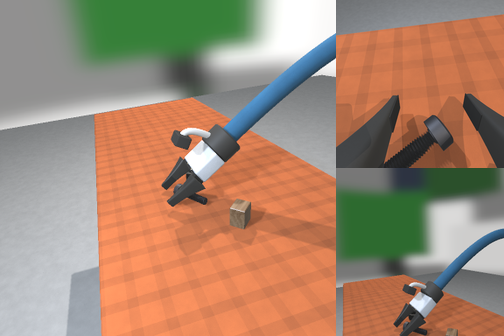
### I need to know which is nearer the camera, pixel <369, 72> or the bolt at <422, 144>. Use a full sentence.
Comparing how far pixel <369, 72> and the bolt at <422, 144> are from the camera, the nearer is the bolt at <422, 144>.

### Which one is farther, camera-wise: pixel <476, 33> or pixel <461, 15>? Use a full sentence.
Checking pixel <476, 33> against pixel <461, 15>, the farther from the camera turns out to be pixel <461, 15>.

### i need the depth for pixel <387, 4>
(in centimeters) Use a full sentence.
The camera is separated from pixel <387, 4> by 188.9 centimeters.

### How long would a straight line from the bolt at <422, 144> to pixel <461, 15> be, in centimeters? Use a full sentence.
The distance from the bolt at <422, 144> to pixel <461, 15> is 192.6 centimeters.

